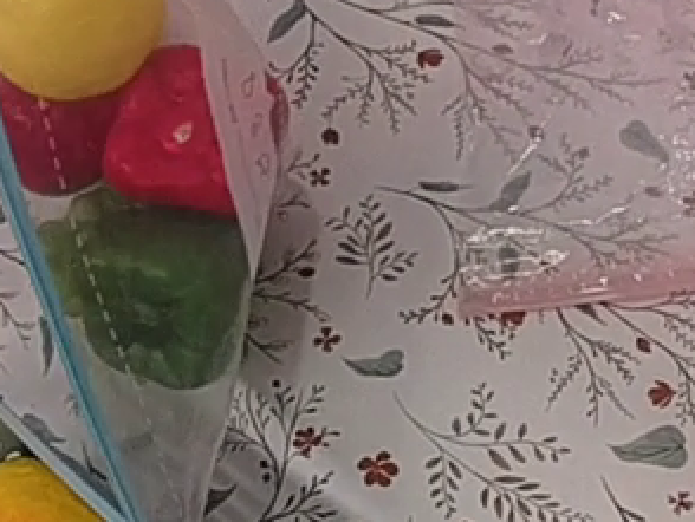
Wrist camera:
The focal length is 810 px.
In this image, the spot at pixel (310, 242) is behind the spot at pixel (138, 268) by roughly 4.4 inches.
The image puts the spot at pixel (507, 270) at a depth of 14.9 inches.
The spot at pixel (518, 22) sits 17.7 inches from the camera.
The vector from the spot at pixel (310, 242) to the spot at pixel (589, 24) has a length of 8.0 inches.
The depth of the spot at pixel (400, 400) is 14.2 inches.
The range from the camera to the spot at pixel (589, 24) is 17.2 inches.
The range from the camera to the spot at pixel (615, 79) is 16.4 inches.
